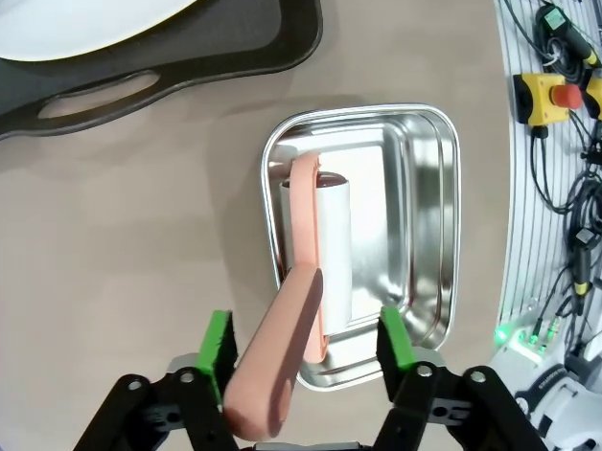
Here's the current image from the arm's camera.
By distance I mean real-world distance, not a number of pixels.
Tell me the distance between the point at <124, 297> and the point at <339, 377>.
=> 17 cm
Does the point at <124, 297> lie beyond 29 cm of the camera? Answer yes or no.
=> No
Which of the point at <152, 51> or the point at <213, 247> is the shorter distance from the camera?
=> The point at <152, 51>
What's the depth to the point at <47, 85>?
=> 17 cm
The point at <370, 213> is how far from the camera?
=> 26 cm
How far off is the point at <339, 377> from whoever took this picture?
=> 23 cm
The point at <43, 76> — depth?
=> 17 cm
